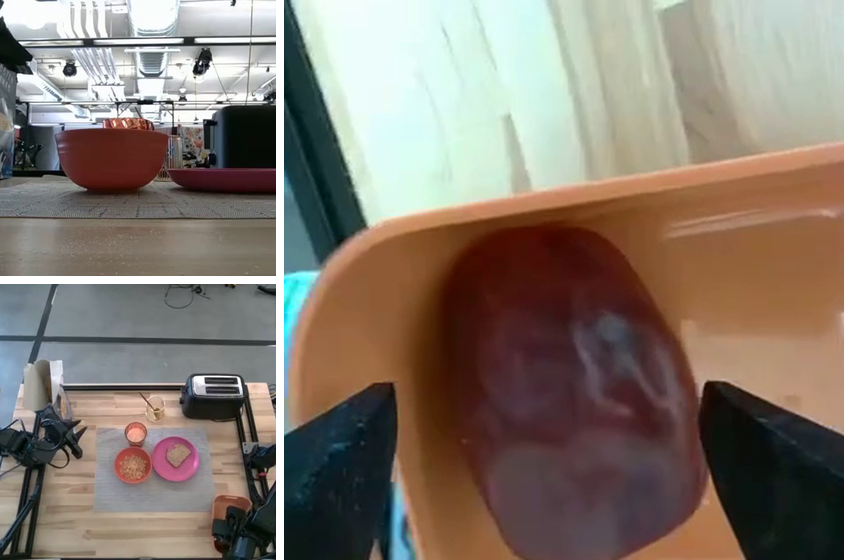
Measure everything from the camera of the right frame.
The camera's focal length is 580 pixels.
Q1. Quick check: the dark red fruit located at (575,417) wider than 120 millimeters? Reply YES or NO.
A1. NO.

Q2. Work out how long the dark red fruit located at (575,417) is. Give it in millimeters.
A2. 78 millimeters.

